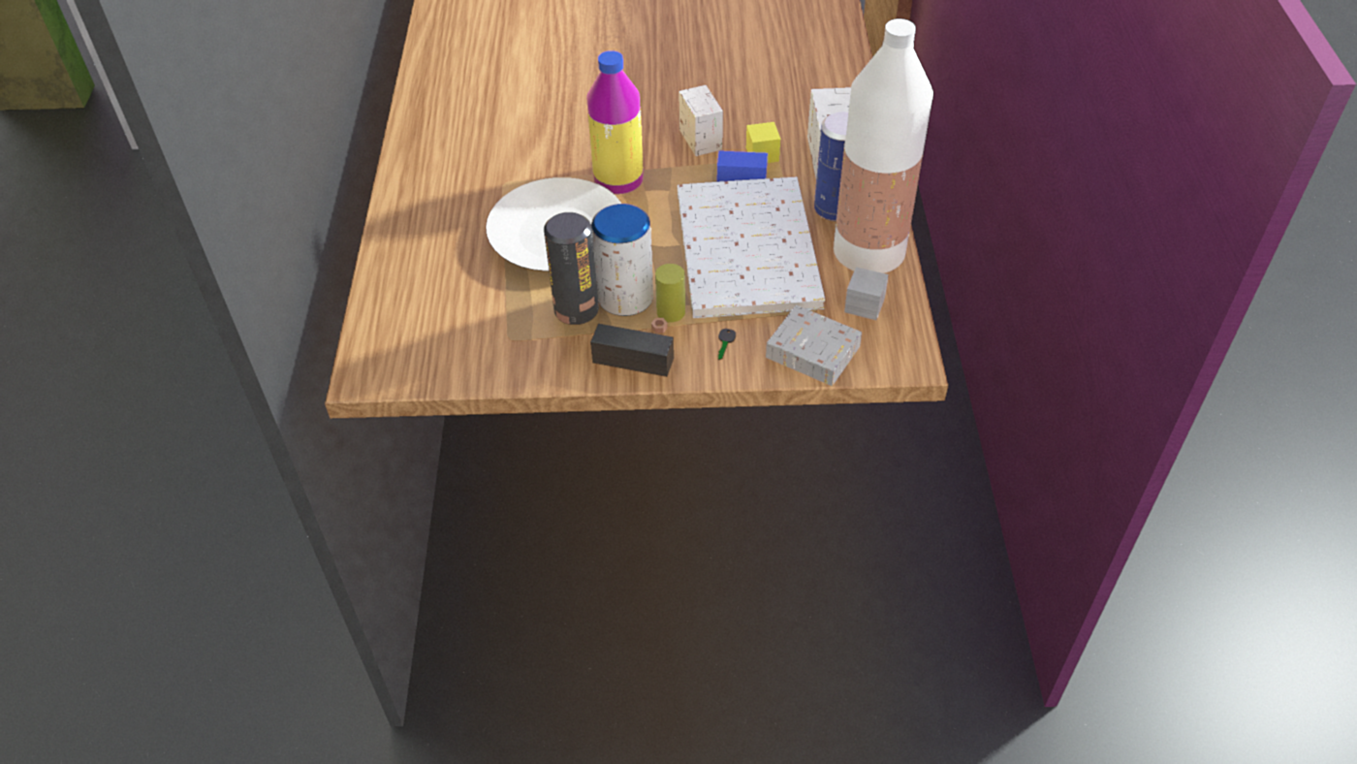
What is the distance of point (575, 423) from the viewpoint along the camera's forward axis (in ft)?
7.617

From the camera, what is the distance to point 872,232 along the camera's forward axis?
1.410 m

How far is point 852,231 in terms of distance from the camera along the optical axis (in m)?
1.423

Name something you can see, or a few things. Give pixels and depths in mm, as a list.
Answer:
- block [632, 350]: 1336 mm

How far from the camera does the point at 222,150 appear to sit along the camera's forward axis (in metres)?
1.208

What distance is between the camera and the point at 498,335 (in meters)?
1.402

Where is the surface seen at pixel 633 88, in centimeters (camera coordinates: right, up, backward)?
(-5.5, 35.9, -147.9)

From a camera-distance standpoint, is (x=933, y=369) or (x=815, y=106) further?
(x=815, y=106)

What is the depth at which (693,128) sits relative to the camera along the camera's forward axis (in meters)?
1.588

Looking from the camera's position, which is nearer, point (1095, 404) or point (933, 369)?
point (933, 369)

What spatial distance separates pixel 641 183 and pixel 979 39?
938 mm

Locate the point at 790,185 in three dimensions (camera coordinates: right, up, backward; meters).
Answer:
(0.143, 0.251, -1.547)

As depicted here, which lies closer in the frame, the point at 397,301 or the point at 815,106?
the point at 397,301

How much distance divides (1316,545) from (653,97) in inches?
55.21

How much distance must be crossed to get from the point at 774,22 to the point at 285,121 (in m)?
0.770

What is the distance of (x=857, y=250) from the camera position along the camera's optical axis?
4.720 ft

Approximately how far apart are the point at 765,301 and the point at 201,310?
1581 millimetres

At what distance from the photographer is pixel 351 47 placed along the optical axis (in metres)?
1.718
